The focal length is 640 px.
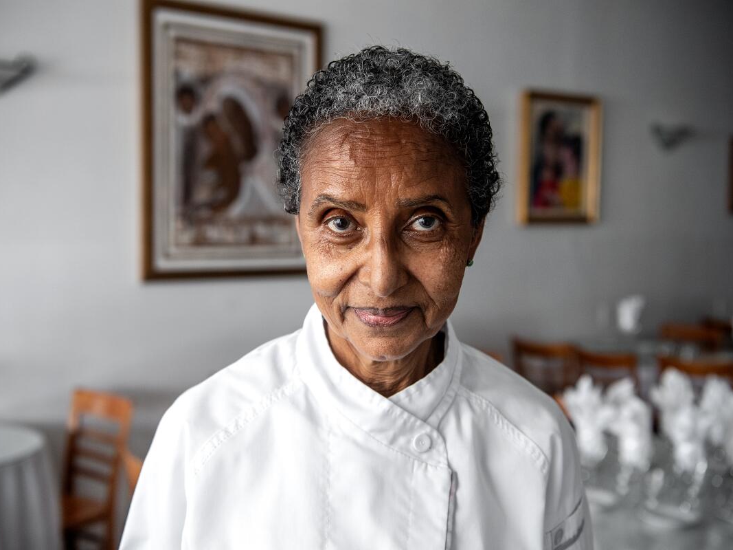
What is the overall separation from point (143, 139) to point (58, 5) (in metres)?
0.72

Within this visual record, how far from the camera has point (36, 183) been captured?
301 centimetres

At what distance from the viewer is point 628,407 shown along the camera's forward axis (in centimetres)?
215

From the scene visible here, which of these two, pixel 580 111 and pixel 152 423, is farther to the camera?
pixel 580 111

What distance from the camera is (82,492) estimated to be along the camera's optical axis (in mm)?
3261

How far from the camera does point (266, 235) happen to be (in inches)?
141

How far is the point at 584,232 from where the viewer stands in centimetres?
483

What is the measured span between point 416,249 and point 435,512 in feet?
1.13

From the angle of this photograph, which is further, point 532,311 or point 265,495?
point 532,311

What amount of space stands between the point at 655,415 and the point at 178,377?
116 inches

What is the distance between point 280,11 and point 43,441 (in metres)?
2.51

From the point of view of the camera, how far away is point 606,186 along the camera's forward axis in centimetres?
495

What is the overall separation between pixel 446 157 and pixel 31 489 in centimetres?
241

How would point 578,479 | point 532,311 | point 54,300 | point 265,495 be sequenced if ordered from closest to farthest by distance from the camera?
point 265,495 → point 578,479 → point 54,300 → point 532,311

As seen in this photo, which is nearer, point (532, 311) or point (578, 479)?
point (578, 479)

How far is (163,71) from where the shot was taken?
3.26 m

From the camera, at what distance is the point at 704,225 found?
18.2 ft

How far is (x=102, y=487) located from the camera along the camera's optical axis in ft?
10.8

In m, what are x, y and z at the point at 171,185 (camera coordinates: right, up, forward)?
(-1.02, 0.47, 3.31)

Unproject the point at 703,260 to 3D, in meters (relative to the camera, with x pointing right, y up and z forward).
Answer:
(2.88, 0.13, 5.54)

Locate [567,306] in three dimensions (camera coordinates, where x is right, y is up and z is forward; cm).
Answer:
(148, -24, 477)

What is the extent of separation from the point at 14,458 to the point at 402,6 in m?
3.21

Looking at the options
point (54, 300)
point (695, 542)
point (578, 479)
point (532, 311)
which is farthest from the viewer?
point (532, 311)
